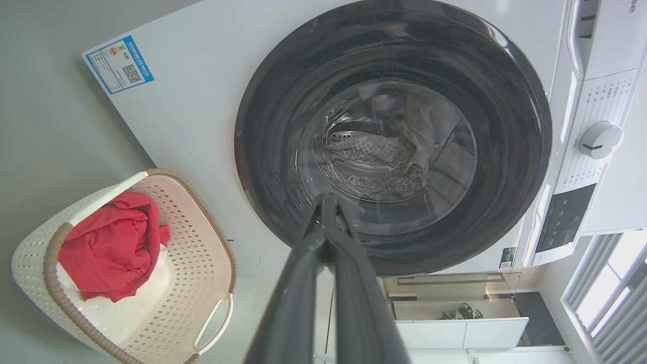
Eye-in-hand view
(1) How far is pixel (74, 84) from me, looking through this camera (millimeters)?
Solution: Around 402 mm
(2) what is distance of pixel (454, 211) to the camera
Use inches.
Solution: Around 17 in
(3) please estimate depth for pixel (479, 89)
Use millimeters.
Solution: Around 300 mm
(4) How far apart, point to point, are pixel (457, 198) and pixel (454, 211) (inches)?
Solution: Around 1 in
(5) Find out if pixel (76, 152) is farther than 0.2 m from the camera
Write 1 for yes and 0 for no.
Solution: 1
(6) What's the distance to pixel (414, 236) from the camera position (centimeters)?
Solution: Around 49 cm
